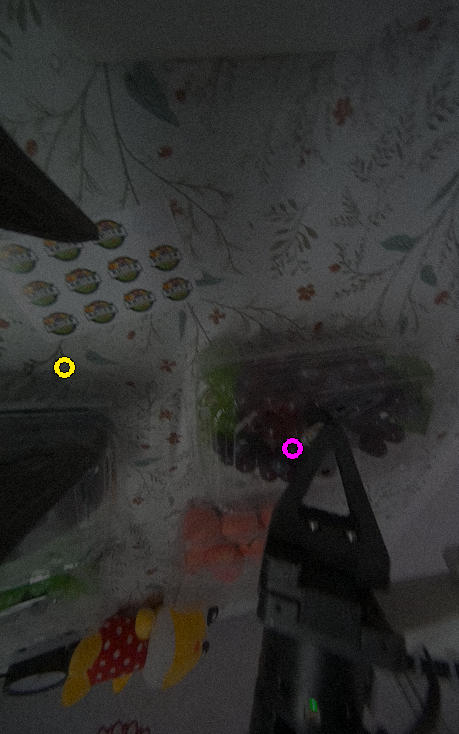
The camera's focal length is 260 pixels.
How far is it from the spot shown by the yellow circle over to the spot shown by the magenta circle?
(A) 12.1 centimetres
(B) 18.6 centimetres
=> (B)
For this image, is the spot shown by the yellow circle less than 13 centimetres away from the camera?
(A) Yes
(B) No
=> (B)
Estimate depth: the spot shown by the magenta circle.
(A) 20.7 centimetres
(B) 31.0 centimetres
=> (A)
